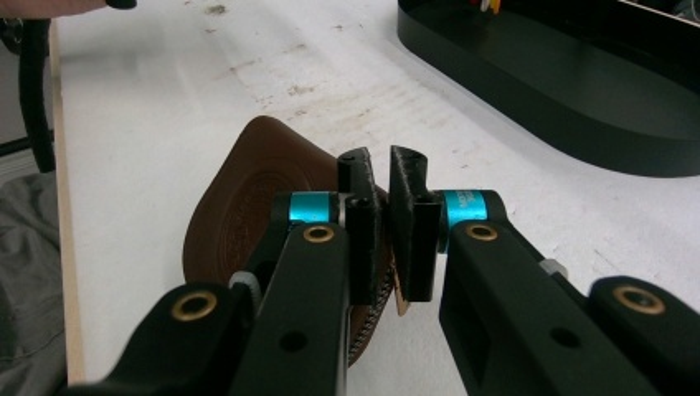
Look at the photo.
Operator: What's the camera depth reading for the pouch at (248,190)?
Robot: 15 cm
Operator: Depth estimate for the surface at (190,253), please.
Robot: 16 cm
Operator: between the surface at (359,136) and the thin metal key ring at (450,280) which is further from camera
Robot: thin metal key ring not found
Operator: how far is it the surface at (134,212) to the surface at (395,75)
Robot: 22 cm
